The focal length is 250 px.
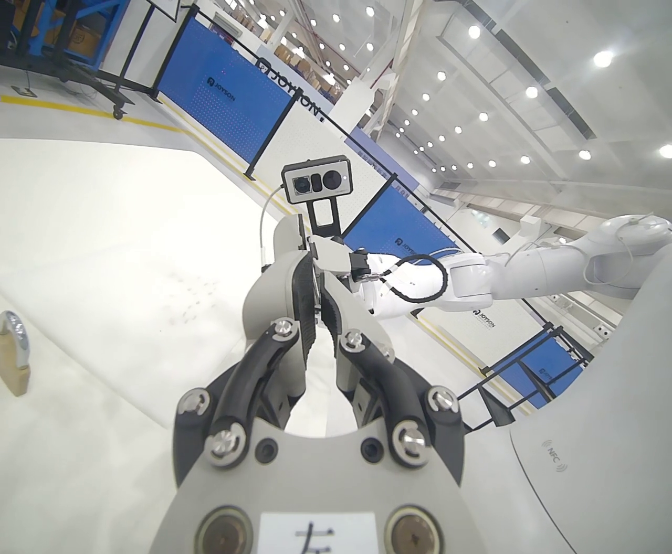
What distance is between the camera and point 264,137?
10.147ft

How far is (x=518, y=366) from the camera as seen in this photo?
3.88 m

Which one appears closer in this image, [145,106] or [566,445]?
[566,445]

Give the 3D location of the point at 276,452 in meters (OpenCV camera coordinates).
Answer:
(-0.012, 0.043, 0.061)

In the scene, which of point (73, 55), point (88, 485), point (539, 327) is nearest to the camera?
point (88, 485)

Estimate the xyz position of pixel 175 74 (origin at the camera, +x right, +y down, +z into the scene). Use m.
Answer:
(-1.836, -2.470, 2.860)

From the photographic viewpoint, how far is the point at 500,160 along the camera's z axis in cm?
549.0

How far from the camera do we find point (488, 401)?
184.4 cm

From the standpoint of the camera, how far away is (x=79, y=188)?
0.33 metres

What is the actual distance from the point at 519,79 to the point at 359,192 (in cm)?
321.1

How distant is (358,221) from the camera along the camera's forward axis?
3384mm

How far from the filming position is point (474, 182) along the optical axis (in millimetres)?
6450

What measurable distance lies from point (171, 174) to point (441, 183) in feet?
24.64

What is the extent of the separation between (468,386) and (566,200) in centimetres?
435.1

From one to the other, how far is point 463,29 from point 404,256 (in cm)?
362.6

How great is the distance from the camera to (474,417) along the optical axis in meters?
2.49

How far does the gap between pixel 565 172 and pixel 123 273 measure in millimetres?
6626

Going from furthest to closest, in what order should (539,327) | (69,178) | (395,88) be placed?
1. (395,88)
2. (539,327)
3. (69,178)

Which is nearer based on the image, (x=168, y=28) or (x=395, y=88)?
(x=168, y=28)

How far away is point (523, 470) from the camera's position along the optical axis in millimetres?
290

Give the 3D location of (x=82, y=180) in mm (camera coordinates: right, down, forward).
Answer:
(-362, -144, 348)

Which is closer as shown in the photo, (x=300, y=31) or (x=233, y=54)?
(x=233, y=54)

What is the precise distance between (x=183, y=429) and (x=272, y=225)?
72.3 centimetres
